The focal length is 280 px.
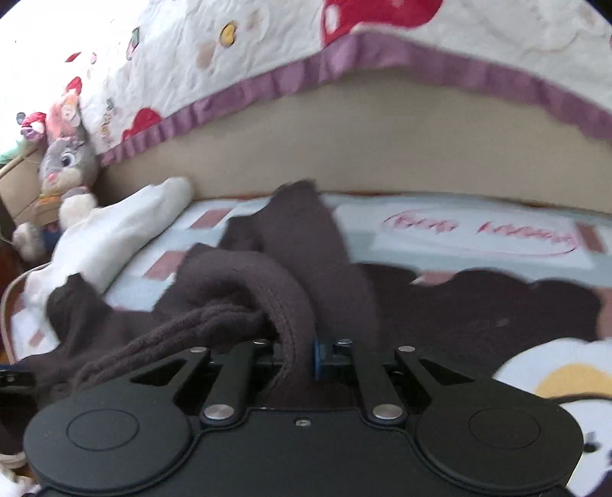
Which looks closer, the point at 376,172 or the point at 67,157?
the point at 376,172

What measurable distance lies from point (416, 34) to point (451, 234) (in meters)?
0.25

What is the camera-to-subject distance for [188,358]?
0.268 ft

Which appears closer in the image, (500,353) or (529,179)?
(500,353)

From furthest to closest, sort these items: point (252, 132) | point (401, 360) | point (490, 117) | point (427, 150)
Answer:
point (252, 132) > point (427, 150) > point (490, 117) > point (401, 360)

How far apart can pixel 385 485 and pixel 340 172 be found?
1.389 feet

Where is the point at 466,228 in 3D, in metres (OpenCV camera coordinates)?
(0.208, -0.044, 0.318)

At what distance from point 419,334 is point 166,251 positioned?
1.381 ft

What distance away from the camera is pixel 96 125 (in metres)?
0.60

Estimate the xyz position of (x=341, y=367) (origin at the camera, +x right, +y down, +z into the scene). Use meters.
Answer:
(0.013, 0.035, 0.092)

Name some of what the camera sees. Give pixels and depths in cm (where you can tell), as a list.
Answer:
- quilt (268, 42): 32.4 cm
- plush rabbit (63, 172)

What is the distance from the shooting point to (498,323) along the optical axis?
193 millimetres

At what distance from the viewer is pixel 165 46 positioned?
383mm

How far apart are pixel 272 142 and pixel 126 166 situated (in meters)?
0.50

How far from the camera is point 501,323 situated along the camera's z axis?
19.2 centimetres

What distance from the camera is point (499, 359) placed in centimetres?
17.1

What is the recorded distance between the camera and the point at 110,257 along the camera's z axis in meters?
0.43

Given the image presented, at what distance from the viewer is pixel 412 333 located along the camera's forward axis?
215mm
